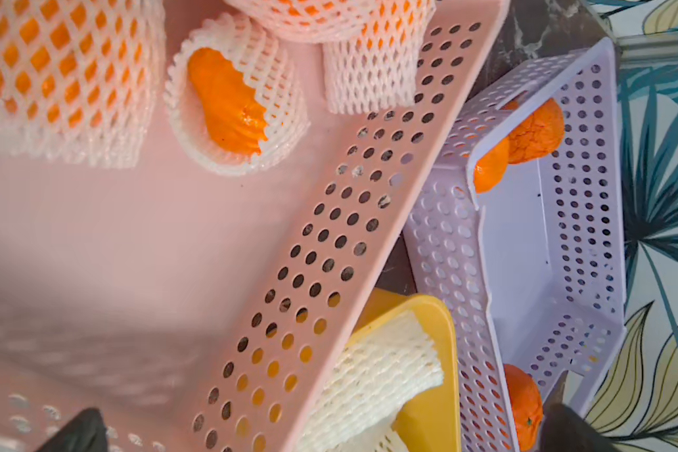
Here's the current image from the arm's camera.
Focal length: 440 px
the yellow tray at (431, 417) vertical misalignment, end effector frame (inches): down by 9.0
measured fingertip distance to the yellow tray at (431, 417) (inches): 11.6
